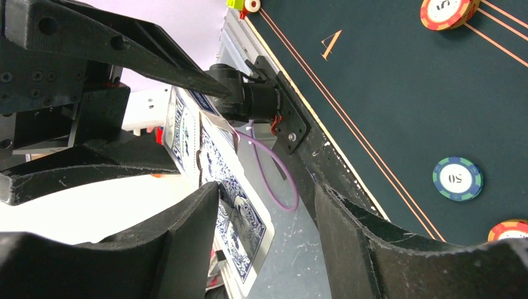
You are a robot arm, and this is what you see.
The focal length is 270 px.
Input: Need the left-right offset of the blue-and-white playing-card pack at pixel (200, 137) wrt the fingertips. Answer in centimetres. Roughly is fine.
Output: 4 centimetres left
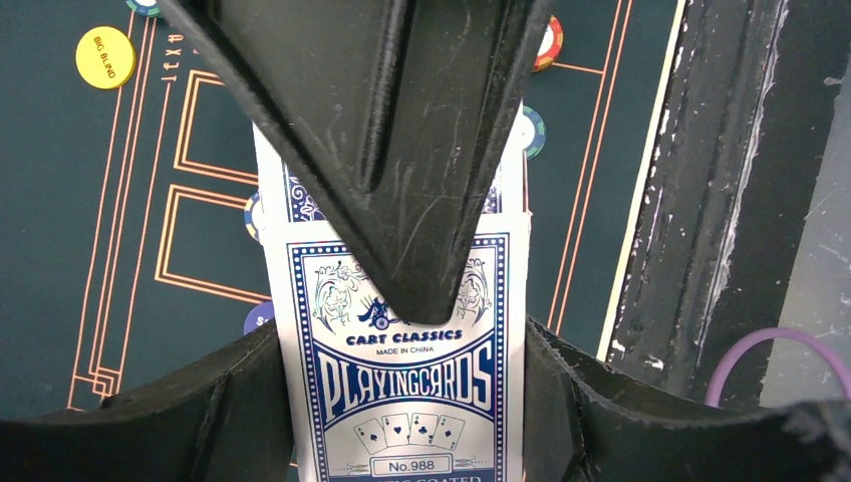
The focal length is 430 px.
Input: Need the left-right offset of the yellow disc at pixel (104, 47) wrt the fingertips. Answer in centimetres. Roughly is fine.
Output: 25 centimetres left
